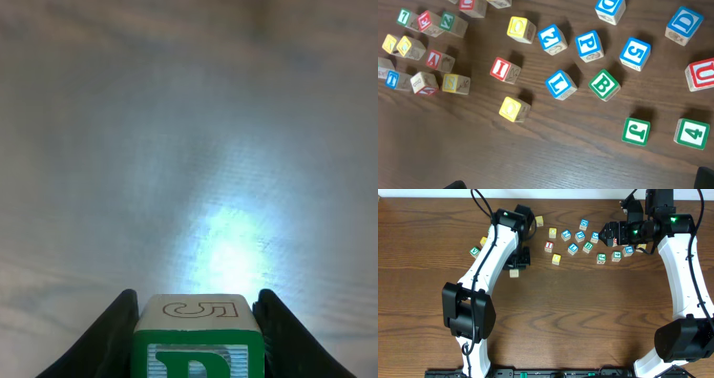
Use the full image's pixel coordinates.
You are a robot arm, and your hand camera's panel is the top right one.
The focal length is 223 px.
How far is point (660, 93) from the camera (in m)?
0.297
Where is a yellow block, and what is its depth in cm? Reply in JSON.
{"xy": [520, 29], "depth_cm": 33.4}
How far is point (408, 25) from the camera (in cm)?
41.4
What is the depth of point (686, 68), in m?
0.273
